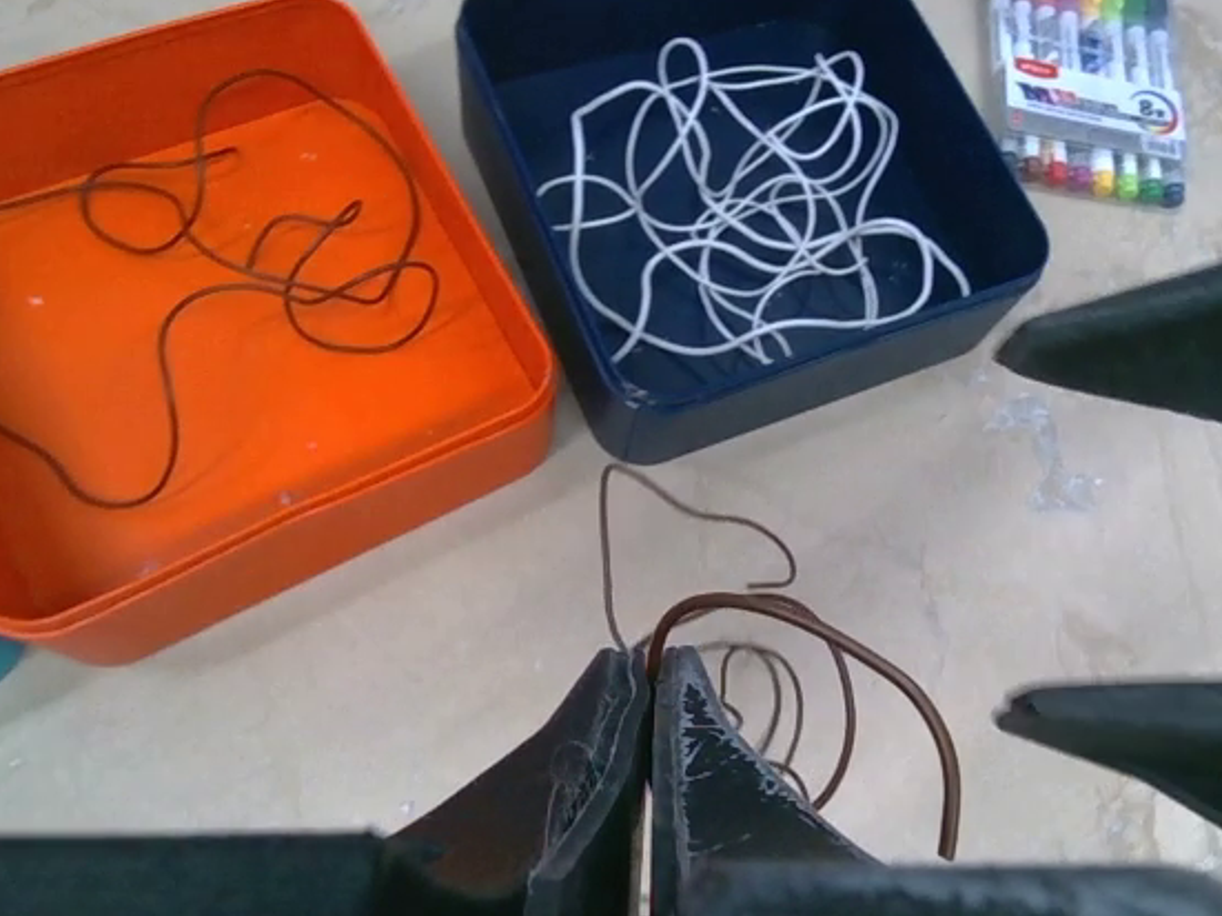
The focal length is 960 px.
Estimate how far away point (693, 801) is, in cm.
8.3
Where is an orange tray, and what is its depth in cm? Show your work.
Pixel: (340, 444)
Edges: (73, 51), (297, 580)
Size in the image = sqrt((297 - 73)^2 + (580 - 51)^2) = 574 px
Actual size: about 19.3 cm
Distance = focal length * actual size / size in the image = 960 * 19.3 / 574 = 32.3 cm
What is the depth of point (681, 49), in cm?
42.9
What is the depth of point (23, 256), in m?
0.347
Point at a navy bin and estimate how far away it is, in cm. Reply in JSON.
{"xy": [562, 32], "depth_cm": 39.1}
